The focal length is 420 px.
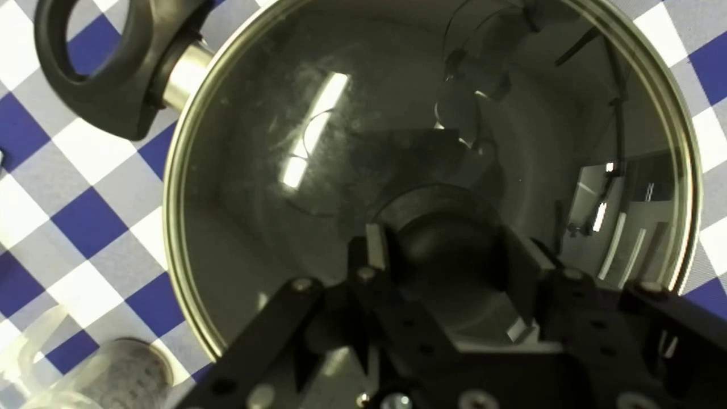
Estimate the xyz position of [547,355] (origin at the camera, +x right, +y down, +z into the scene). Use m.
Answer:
(0.042, 0.035, 0.096)

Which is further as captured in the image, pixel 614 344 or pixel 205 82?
pixel 205 82

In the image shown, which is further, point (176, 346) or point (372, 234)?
point (176, 346)

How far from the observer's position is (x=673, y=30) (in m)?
0.277

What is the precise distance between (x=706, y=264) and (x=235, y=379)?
0.368 meters

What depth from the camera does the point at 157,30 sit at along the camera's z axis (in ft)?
0.625

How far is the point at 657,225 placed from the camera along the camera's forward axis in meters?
0.208

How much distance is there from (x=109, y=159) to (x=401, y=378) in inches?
11.96

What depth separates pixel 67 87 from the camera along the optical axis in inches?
7.38

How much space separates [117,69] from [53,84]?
0.094ft

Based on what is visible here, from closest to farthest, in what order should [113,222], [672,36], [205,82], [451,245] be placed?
1. [451,245]
2. [205,82]
3. [672,36]
4. [113,222]

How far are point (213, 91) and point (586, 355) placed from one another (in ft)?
0.597

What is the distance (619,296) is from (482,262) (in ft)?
0.146

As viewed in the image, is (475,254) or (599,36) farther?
(599,36)

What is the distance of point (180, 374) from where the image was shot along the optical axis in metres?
0.349

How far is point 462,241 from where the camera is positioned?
151 mm

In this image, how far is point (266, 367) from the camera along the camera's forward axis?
0.088 m

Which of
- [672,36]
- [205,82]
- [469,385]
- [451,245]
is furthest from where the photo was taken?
[672,36]

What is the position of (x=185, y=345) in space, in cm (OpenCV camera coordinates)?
(-14.7, 11.5, 34.3)

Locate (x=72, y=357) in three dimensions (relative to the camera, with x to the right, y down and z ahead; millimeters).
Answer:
(-243, 126, 347)

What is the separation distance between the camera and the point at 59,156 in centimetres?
30.7

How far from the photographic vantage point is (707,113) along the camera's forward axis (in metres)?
0.290

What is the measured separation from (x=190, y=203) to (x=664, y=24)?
0.317 metres
